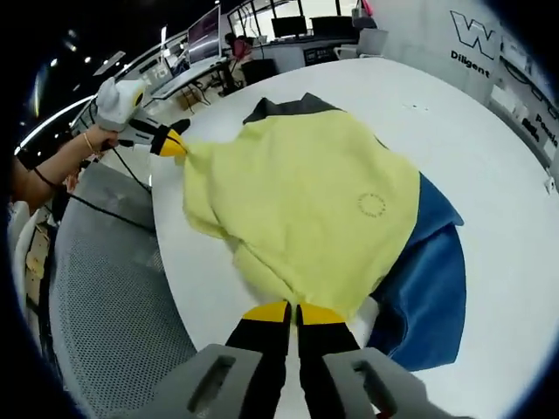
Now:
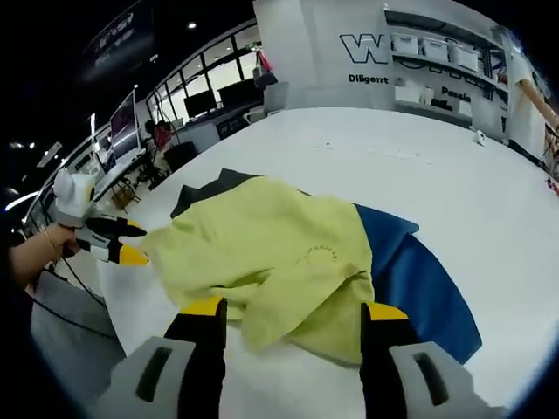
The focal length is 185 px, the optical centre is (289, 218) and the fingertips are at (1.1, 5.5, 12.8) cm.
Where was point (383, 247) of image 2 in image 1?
[428, 222]
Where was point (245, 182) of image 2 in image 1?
[327, 111]
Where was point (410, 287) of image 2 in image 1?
[429, 272]
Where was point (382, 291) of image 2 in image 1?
[408, 258]
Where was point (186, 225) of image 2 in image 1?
[255, 133]
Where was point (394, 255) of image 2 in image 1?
[433, 234]
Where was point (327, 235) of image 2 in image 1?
[386, 188]
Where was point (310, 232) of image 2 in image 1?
[371, 179]
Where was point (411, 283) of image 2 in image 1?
[431, 268]
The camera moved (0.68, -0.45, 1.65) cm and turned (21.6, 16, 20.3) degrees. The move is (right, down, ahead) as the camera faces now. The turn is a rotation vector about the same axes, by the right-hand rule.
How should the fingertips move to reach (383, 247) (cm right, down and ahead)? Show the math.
In image 1: (428, 222)
Lens distortion: too large to triangulate
Estimated depth ≈ 17.3 cm
Right of the camera ≈ 9.8 cm
Down from the camera ≈ 3.0 cm
From the fingertips = (right, down, depth) - fingertips = (9.8, 3.0, 17.3) - (1.1, 5.5, 12.8) = (8.7, -2.5, 4.5) cm
Between the fingers? no
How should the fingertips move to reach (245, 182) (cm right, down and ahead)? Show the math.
In image 1: (327, 111)
Lens distortion: too large to triangulate
Estimated depth ≈ 31.3 cm
Right of the camera ≈ -7.7 cm
Down from the camera ≈ -6.4 cm
From the fingertips = (right, down, depth) - fingertips = (-7.7, -6.4, 31.3) - (1.1, 5.5, 12.8) = (-8.8, -11.9, 18.5) cm
Between the fingers? no
